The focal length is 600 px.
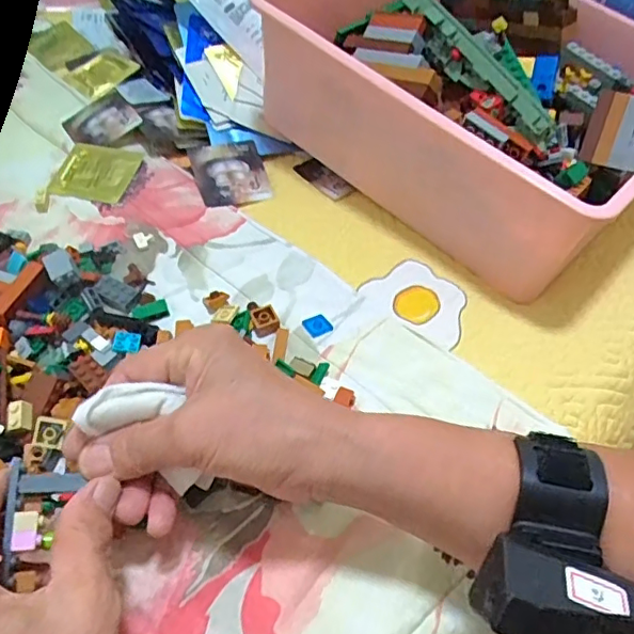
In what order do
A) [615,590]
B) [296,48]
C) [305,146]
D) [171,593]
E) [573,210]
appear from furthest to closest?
[305,146] → [296,48] → [573,210] → [171,593] → [615,590]

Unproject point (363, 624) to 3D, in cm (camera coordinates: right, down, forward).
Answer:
(2.3, 15.1, 29.4)

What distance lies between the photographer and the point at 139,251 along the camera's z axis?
449mm

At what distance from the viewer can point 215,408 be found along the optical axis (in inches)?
10.00

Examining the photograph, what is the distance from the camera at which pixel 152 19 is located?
0.568 meters

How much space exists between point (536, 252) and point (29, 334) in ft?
1.111

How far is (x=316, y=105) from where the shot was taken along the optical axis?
46.8cm

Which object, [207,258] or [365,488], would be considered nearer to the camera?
[365,488]

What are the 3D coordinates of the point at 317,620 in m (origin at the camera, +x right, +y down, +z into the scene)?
(0.000, 0.148, 0.292)

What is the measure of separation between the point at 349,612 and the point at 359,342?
164mm

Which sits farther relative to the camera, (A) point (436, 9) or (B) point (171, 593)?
(A) point (436, 9)

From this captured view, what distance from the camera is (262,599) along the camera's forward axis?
0.972 feet

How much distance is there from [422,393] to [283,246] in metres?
0.159

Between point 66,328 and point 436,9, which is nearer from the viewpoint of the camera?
point 66,328

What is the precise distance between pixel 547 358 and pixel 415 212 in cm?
14.6

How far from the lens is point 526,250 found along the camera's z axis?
15.96 inches

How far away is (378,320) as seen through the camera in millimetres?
407

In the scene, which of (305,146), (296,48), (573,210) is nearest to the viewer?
(573,210)

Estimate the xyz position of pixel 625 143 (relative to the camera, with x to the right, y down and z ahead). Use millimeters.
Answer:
(209, -117, 405)

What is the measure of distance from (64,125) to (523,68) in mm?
394

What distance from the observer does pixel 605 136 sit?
0.435 meters

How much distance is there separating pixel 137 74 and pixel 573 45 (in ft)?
1.331

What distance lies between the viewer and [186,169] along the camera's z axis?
51.2cm
